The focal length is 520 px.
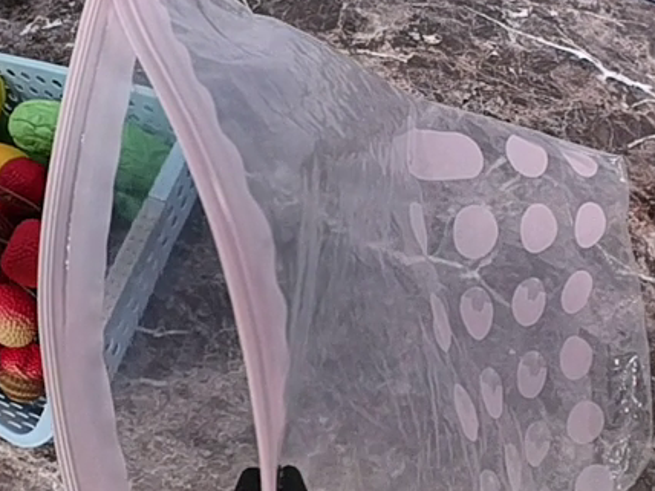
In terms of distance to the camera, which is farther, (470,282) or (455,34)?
(455,34)

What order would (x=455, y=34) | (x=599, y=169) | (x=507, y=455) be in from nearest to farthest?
(x=507, y=455) → (x=599, y=169) → (x=455, y=34)

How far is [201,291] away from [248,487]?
0.254 m

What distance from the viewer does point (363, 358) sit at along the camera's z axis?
0.308 m

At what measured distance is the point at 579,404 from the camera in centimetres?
31.0

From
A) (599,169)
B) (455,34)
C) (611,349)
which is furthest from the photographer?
(455,34)

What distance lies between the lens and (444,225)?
344 mm

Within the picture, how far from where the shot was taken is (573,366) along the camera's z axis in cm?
31.9

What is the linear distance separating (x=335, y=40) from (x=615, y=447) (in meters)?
0.376

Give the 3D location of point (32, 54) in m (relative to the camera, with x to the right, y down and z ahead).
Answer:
(-0.264, -0.173, 0.400)

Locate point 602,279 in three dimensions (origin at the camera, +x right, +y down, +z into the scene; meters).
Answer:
(0.198, 0.026, 0.344)

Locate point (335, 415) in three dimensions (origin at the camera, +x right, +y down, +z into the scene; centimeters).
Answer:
(0.6, 9.9, 29.5)

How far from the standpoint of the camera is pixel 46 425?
0.697 ft

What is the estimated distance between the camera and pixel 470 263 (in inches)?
13.23

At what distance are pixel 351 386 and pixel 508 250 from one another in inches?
5.49

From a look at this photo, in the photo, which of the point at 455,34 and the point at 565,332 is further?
the point at 455,34

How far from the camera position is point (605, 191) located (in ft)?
1.217

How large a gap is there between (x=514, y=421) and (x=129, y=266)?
24.5cm

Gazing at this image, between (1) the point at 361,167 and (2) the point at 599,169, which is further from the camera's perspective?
(2) the point at 599,169

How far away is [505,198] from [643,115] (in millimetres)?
189

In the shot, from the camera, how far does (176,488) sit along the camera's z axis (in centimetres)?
28.2

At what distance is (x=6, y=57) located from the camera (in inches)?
11.63

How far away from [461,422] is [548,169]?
19.7 centimetres
